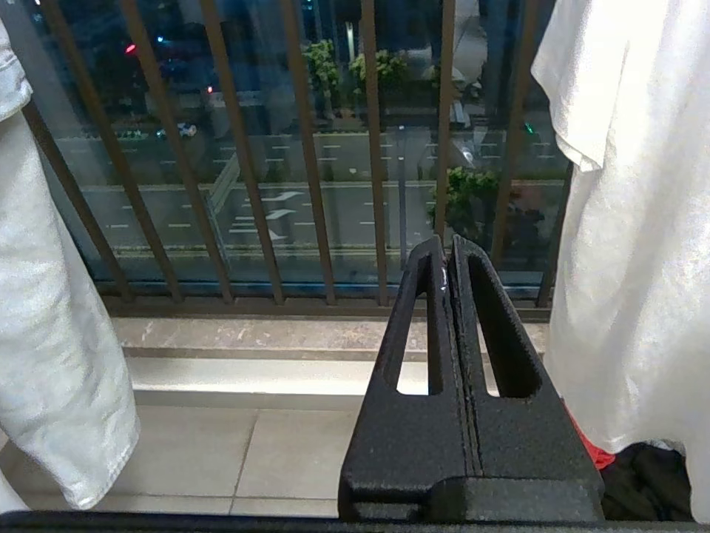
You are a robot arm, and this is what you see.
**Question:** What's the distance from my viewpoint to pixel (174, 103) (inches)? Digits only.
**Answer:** 36.7

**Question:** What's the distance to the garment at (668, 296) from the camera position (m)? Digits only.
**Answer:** 0.448

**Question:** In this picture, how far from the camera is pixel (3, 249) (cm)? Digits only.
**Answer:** 59.9

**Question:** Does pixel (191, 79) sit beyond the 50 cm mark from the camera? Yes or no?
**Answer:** Yes.

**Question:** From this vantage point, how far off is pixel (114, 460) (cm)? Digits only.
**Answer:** 80.4

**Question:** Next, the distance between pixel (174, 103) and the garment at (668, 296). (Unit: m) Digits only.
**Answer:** 0.873

